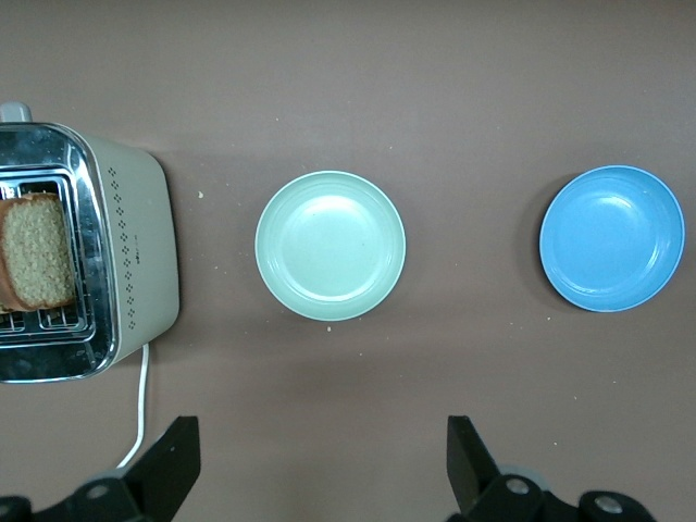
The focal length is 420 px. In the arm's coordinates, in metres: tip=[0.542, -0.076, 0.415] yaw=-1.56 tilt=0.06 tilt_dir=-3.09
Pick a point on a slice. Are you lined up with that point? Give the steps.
Slice: pixel (37, 277)
Where the gripper would land: (343, 266)
Error right in the image ~ -0.274 m
Error up in the image ~ 0.024 m (as if seen from straight overhead; perspective puts the point's pixel below the landing spot)
Image right, in the arm's axes = (cos(yaw), sin(yaw)) = (cos(-1.56), sin(-1.56)) = (0.011, -1.000)
Image up, in the arm's axes = (-sin(yaw), cos(yaw)) = (1.000, 0.011)
Move = error right * image right + error up * image up = -0.274 * (0.011, -1.000) + 0.024 * (1.000, 0.011) = (0.021, 0.274) m
Target = tip + move = (0.542, -0.076) + (0.021, 0.274) = (0.563, 0.198) m
Length of the move = sqrt(0.021**2 + 0.274**2) = 0.275 m
Lined up (within 0.02 m)? 0.275 >= 0.02, so no
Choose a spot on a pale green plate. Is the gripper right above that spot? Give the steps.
Pale green plate: pixel (330, 233)
Where the gripper would land: (343, 266)
Error right in the image ~ -0.018 m
Error up in the image ~ 0.045 m
Image right, in the arm's axes = (cos(yaw), sin(yaw)) = (cos(-1.56), sin(-1.56)) = (0.011, -1.000)
Image up, in the arm's axes = (-sin(yaw), cos(yaw)) = (1.000, 0.011)
Move = error right * image right + error up * image up = -0.018 * (0.011, -1.000) + 0.045 * (1.000, 0.011) = (0.045, 0.018) m
Target = tip + move = (0.542, -0.076) + (0.045, 0.018) = (0.587, -0.058) m
Length of the move = sqrt(0.045**2 + 0.018**2) = 0.048 m
Lined up (within 0.02 m)? 0.048 >= 0.02, so no
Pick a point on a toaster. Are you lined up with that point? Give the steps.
Toaster: pixel (110, 185)
Where the gripper would land: (343, 266)
Error right in the image ~ -0.226 m
Error up in the image ~ 0.107 m
Image right, in the arm's axes = (cos(yaw), sin(yaw)) = (cos(-1.56), sin(-1.56)) = (0.011, -1.000)
Image up, in the arm's axes = (-sin(yaw), cos(yaw)) = (1.000, 0.011)
Move = error right * image right + error up * image up = -0.226 * (0.011, -1.000) + 0.107 * (1.000, 0.011) = (0.105, 0.227) m
Target = tip + move = (0.542, -0.076) + (0.105, 0.227) = (0.647, 0.151) m
Length of the move = sqrt(0.105**2 + 0.227**2) = 0.250 m
Lined up (within 0.02 m)? 0.250 >= 0.02, so no
